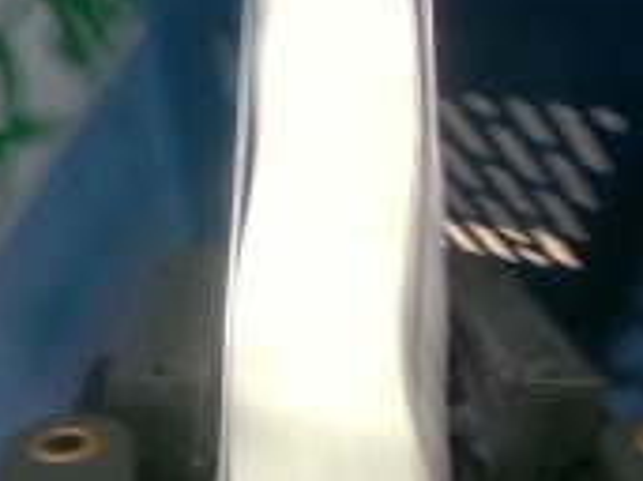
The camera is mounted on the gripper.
Judge whether pixel 88,467 lies more than 10cm away from the camera. (Y/N) N
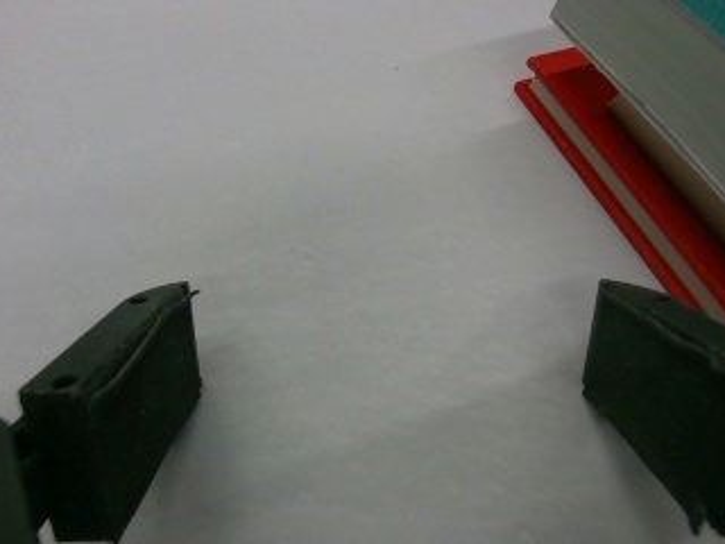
Judge whether pixel 399,230 lies more than 30cm away from the camera. (Y/N) N
